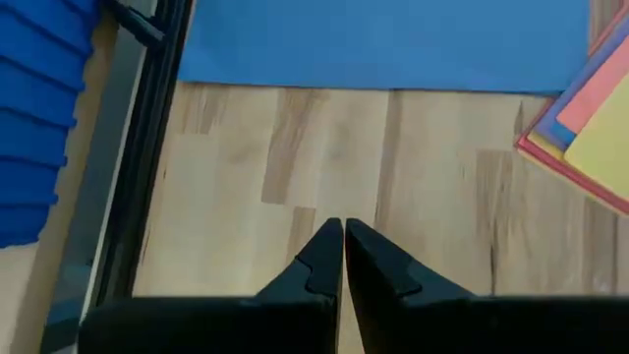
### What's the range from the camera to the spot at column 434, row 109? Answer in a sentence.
From the lens, the spot at column 434, row 109 is about 9 inches away.

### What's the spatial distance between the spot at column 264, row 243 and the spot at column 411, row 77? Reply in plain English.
Straight-line distance, the spot at column 264, row 243 to the spot at column 411, row 77: 7 inches.

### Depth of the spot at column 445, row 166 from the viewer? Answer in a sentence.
The estimated depth of the spot at column 445, row 166 from the camera is 9 inches.

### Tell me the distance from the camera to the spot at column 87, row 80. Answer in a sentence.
Along the camera's viewing axis, the spot at column 87, row 80 is 11 inches out.

